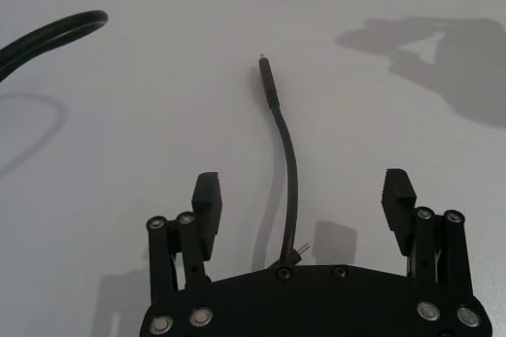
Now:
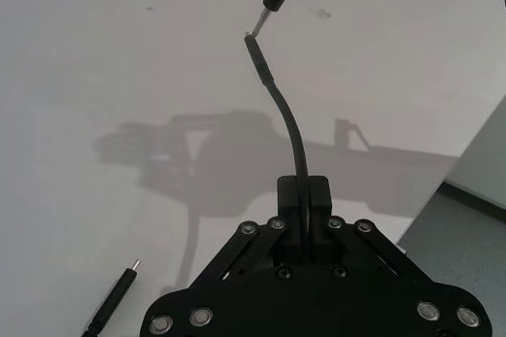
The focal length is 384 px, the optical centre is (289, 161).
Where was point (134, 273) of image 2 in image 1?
hidden
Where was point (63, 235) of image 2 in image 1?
hidden
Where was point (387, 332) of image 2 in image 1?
on the gripper
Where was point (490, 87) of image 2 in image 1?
out of view
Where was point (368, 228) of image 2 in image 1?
on the gripper
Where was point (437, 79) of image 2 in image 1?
out of view
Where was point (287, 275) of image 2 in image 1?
on the gripper
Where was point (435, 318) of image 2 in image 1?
on the gripper
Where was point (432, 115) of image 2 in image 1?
out of view
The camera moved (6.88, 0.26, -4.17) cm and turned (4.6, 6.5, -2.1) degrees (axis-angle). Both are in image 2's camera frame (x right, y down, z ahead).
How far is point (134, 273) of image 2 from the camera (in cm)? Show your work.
Same point in image 1: hidden, so can't triangulate
Depth by eye ≈ 23.2 cm
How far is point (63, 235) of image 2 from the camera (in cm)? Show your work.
Same point in image 1: hidden, so can't triangulate
Depth by eye ≈ 25.3 cm
